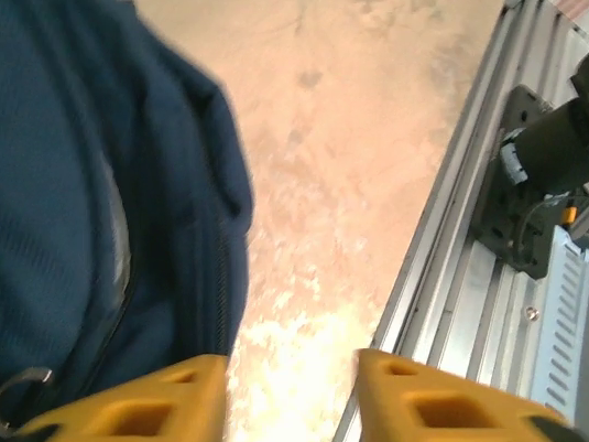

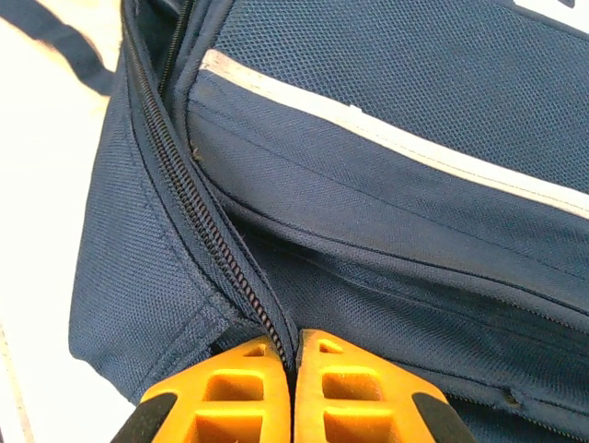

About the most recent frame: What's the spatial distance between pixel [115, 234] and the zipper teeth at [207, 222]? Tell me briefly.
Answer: Approximately 3.4 centimeters.
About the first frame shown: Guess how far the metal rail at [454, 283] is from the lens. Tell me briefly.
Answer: Around 30.4 centimeters.
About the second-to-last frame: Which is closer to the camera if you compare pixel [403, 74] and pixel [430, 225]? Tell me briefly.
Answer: That's pixel [430, 225].
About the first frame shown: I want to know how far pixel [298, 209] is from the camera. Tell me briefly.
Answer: Close to 27.0 centimeters.
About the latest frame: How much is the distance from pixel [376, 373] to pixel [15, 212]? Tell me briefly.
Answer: roughly 23.6 centimeters
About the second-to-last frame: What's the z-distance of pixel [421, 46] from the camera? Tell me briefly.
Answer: Approximately 39.3 centimeters.
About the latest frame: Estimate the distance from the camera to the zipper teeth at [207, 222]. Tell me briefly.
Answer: Close to 8.5 centimeters.
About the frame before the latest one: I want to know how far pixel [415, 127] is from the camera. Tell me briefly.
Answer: It's 34.7 centimeters away.
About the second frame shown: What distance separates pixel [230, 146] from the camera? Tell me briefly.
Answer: It's 11.1 centimeters away.
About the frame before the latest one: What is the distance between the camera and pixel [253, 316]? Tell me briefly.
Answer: It's roughly 23.2 centimeters from the lens.
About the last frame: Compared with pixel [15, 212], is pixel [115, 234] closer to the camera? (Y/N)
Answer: Y
